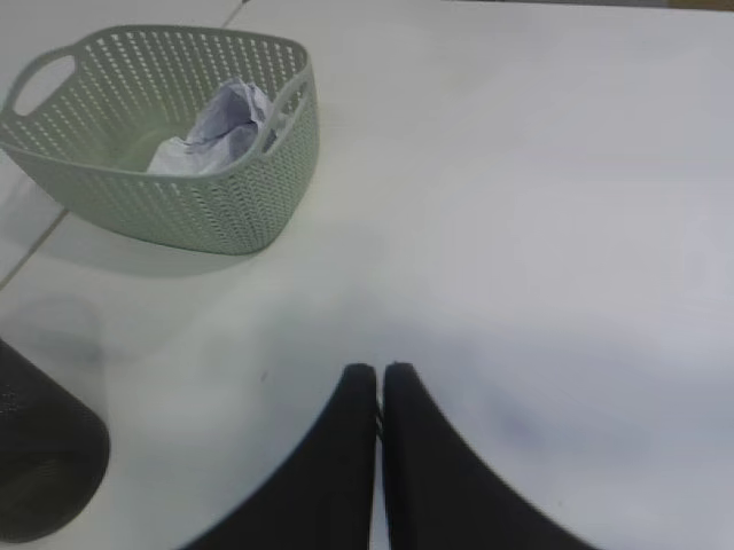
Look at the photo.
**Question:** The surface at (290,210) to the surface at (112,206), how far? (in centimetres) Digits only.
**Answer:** 12.2

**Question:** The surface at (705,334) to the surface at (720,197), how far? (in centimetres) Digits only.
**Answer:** 11.5

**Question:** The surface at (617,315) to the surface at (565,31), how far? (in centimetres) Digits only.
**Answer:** 32.2

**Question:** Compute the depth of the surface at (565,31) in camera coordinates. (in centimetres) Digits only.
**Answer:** 54.3

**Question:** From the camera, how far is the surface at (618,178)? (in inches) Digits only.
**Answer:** 16.4

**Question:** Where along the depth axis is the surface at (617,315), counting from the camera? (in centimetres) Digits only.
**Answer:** 34.5

